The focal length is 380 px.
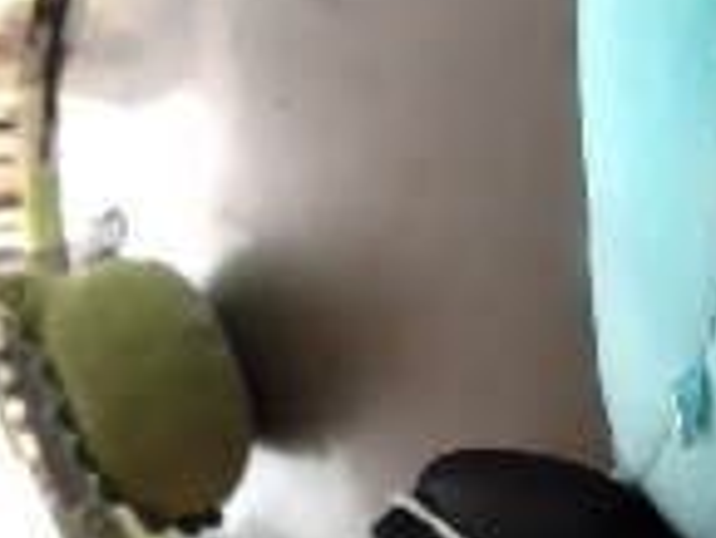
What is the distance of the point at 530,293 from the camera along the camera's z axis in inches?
3.91

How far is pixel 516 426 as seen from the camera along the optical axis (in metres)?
0.111

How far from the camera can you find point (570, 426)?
9.9 centimetres

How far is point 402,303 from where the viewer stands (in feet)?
0.425

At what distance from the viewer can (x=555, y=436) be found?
10.2 cm

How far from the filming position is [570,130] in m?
0.082

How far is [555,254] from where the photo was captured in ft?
0.302

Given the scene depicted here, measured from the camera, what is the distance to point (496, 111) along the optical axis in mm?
93

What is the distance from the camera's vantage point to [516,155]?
0.304 ft

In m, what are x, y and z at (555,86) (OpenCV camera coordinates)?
(0.050, -0.045, 0.081)

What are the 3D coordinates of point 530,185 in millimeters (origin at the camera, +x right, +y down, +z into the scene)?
(45, -21, 92)
